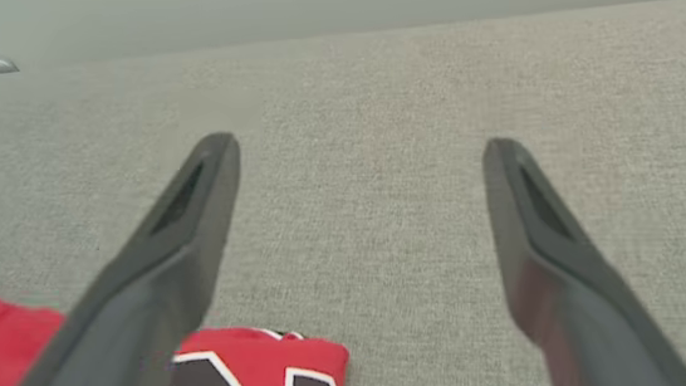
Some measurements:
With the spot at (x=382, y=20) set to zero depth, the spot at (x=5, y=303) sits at -39.0cm.
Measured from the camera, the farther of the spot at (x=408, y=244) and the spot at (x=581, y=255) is the spot at (x=408, y=244).
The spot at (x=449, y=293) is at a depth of 25.6cm.
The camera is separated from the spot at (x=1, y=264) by 32.9cm.
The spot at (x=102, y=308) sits 7.4cm from the camera.
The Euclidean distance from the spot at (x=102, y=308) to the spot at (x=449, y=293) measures 19.6cm.
